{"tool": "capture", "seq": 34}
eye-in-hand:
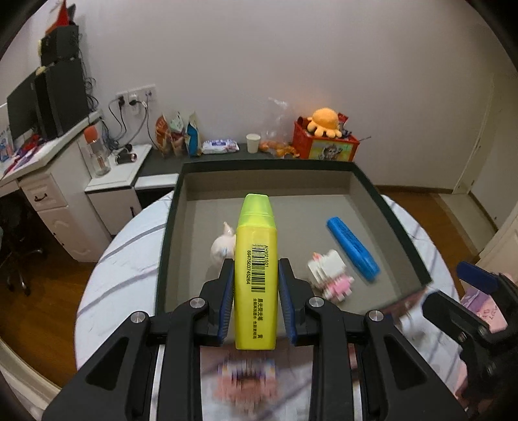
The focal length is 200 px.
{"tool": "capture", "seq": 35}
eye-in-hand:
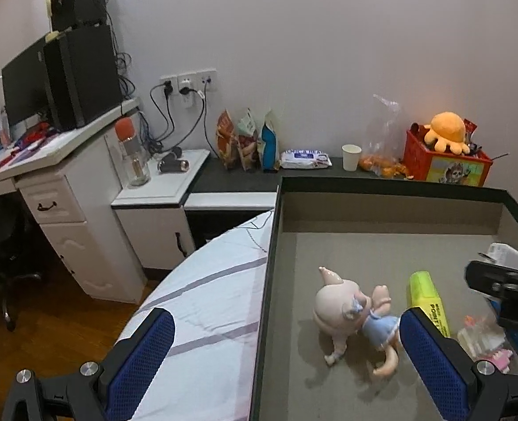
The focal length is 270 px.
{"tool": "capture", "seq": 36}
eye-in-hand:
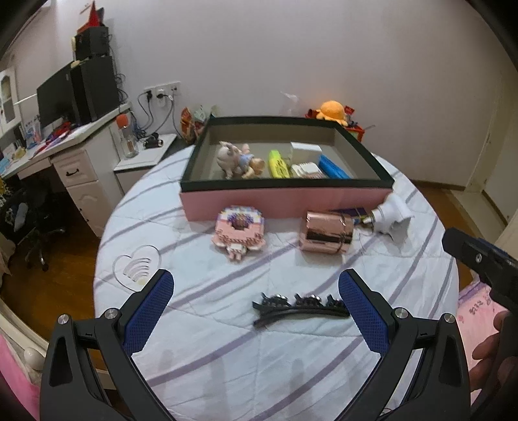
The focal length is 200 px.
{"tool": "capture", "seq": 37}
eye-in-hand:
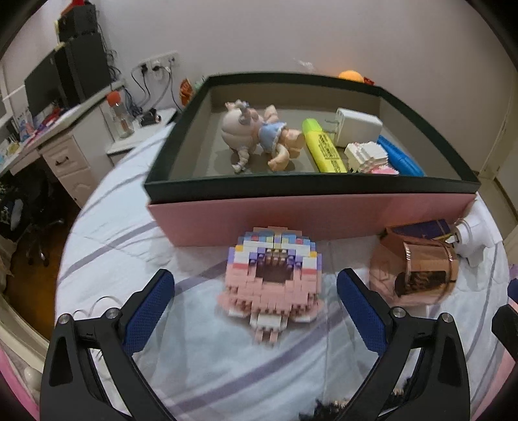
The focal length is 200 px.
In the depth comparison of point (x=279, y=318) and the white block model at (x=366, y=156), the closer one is point (x=279, y=318).
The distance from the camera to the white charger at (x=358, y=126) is 17.3 centimeters.
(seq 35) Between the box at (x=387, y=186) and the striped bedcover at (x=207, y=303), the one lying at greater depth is the box.
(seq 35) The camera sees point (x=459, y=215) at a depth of 25.3 centimeters.
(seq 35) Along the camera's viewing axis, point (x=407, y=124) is 96.5 centimeters out.
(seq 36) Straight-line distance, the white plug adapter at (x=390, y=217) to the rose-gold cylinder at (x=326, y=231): 10.3 centimeters.
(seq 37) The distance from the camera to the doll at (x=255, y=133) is 16.3 centimeters.
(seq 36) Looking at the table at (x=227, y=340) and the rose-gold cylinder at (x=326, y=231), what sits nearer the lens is the table.
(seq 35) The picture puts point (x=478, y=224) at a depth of 25.1 centimeters.
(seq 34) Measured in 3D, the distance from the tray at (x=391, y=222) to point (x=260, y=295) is 22.3 centimeters.
